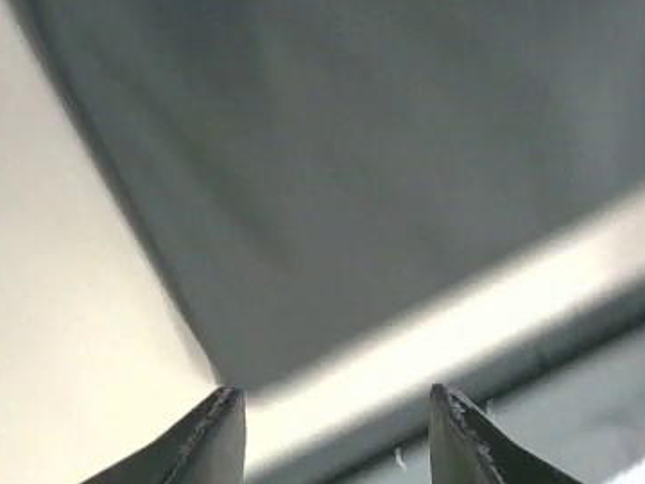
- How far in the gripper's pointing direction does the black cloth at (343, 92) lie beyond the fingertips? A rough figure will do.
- Approx. 12 cm.
